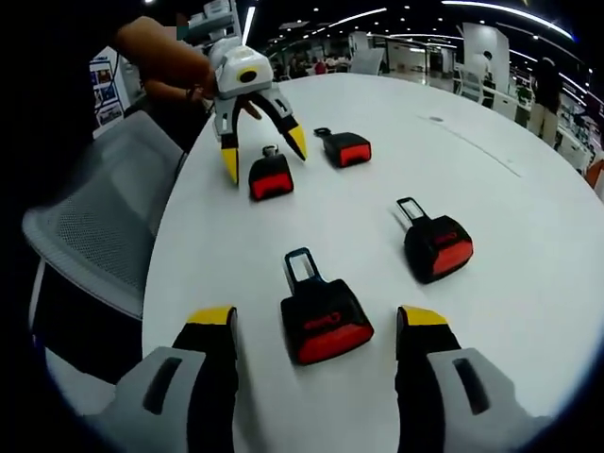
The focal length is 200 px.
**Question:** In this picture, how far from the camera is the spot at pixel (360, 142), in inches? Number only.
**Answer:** 9.8

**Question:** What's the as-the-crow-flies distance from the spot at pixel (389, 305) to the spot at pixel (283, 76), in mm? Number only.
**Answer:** 5729

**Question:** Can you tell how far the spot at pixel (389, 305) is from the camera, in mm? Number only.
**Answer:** 129

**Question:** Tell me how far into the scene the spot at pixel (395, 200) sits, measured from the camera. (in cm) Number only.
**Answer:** 20.4

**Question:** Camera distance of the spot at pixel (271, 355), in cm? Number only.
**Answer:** 11.5

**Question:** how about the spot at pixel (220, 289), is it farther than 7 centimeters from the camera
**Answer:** yes

